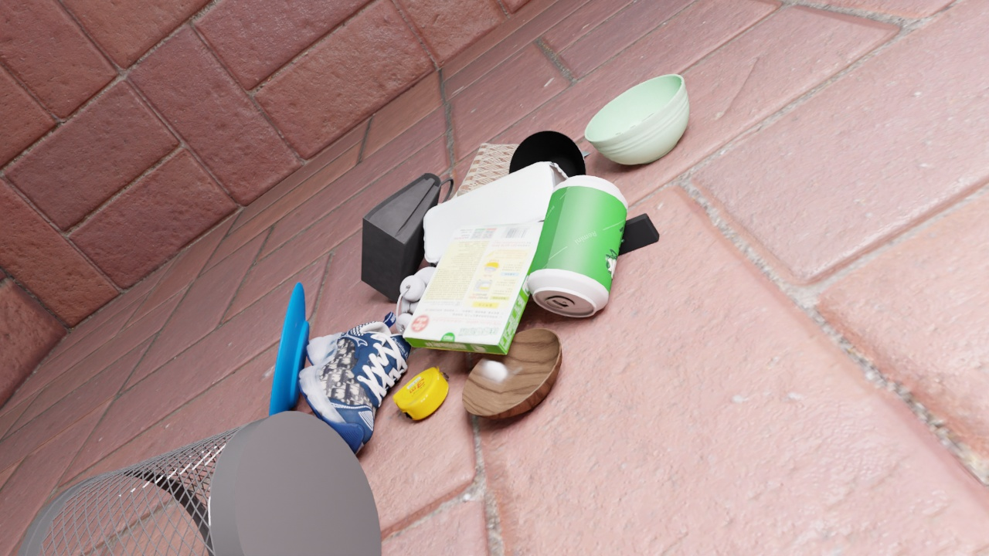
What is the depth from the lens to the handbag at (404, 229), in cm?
111.1
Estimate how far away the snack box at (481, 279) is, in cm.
81.3
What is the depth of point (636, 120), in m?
0.949
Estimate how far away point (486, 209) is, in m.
0.932
